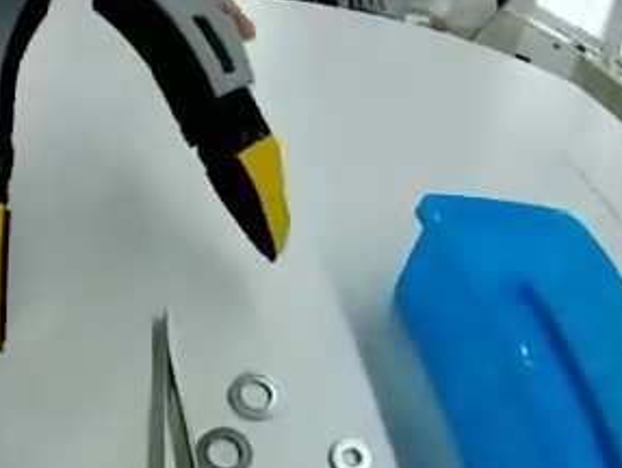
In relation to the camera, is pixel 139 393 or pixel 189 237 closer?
pixel 139 393

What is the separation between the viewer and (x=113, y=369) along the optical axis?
151mm

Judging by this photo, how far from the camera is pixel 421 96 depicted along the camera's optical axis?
470 millimetres

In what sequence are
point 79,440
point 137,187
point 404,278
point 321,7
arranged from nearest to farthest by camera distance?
1. point 79,440
2. point 404,278
3. point 137,187
4. point 321,7

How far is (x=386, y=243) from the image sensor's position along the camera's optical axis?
0.251 metres

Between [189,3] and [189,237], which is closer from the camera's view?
[189,3]

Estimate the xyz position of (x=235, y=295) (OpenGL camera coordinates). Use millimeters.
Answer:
(-33, -27, -194)

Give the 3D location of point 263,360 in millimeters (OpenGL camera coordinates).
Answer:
(-18, -49, -173)

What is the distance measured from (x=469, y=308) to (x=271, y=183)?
9.0cm

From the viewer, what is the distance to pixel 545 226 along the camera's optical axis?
0.233 metres

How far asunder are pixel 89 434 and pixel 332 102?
0.327 m

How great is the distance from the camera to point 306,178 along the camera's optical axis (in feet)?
0.920

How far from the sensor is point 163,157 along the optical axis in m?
0.264

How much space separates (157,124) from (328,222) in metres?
0.136

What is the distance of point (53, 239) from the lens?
0.628 ft

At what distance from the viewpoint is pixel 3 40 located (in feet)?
0.366

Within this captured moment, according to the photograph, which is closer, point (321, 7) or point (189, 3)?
point (189, 3)

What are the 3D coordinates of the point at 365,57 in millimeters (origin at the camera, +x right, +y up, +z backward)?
(75, 216, -534)

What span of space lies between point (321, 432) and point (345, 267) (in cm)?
9.1

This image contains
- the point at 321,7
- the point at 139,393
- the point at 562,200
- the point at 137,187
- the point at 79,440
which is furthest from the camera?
the point at 321,7

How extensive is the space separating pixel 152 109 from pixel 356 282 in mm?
196

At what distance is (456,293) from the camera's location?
0.174 m

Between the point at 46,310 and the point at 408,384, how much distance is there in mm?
154
